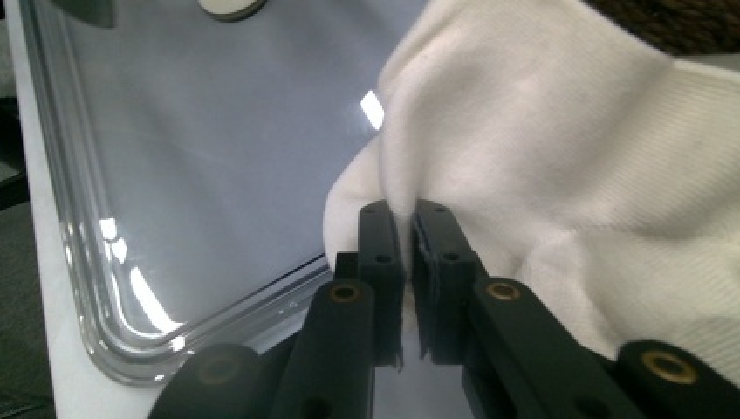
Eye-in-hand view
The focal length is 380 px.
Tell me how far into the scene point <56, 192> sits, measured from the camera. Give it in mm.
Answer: Approximately 158 mm.
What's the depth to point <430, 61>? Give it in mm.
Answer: Its depth is about 84 mm.
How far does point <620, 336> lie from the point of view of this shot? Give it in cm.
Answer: The camera is 8.2 cm from point <620, 336>.
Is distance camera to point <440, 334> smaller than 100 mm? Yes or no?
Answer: Yes
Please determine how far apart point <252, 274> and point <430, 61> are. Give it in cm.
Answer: Best guess: 9.0 cm.
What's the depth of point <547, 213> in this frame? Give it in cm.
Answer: Close to 9.5 cm.
